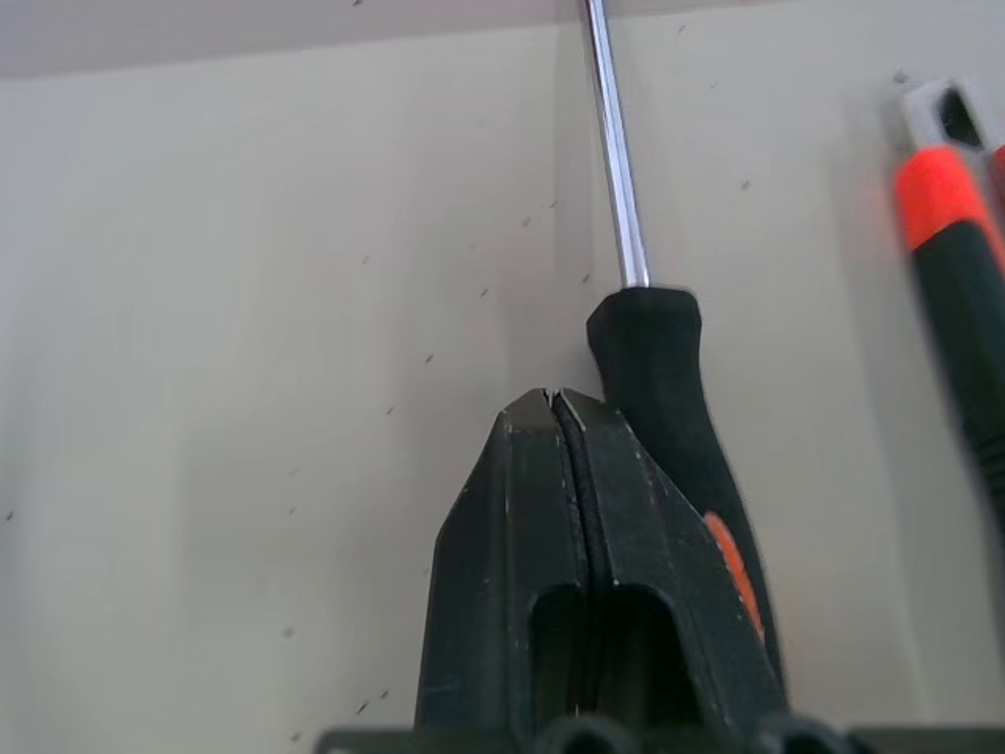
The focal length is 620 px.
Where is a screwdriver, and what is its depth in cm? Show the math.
Location: (644, 330)
Edge pixels: (597, 362), (699, 337)
Size in the image = √((699 − 597)² + (362 − 337)²) = 105 px
Real size ≈ 1.8 cm
Depth = focal length × real size ÷ size in the image = 620 × 1.8 ÷ 105 = 10.6 cm
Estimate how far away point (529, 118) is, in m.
0.14
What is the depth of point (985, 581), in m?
0.10
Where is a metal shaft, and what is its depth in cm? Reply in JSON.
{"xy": [608, 101], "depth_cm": 13.7}
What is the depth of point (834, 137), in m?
0.14
